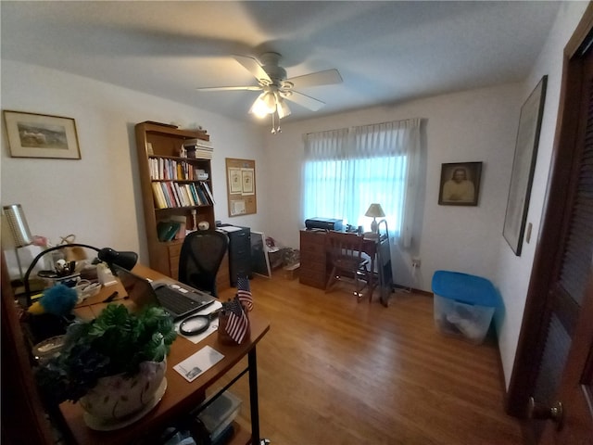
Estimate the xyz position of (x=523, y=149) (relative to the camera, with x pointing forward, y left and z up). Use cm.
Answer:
(186, -184, 59)

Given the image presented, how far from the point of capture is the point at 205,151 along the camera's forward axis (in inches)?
111

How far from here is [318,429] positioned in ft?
4.41

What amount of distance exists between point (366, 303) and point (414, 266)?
0.82 metres

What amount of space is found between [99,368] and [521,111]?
327cm

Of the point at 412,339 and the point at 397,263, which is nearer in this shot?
the point at 412,339

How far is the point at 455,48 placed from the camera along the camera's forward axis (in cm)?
165

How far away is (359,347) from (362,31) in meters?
2.37

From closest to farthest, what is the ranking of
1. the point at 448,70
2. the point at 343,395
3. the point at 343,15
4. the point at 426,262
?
the point at 343,15, the point at 343,395, the point at 448,70, the point at 426,262

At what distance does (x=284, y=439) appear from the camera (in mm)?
1295

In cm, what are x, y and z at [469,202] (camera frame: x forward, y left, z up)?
(251, -189, 22)

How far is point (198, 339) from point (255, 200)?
3083mm

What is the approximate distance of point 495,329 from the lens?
2.13m

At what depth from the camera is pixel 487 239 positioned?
8.11ft

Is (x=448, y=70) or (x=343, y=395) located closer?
(x=343, y=395)

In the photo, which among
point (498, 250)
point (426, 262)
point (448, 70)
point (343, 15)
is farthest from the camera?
point (426, 262)

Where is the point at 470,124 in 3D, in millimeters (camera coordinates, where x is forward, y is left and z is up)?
(2432, -1837, 1034)

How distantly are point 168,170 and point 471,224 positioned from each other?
3417 millimetres

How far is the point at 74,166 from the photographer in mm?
2088

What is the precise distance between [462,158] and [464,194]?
0.39 m

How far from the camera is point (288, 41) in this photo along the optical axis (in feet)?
5.10

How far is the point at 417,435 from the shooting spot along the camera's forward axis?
4.30ft

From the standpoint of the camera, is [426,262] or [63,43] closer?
[63,43]
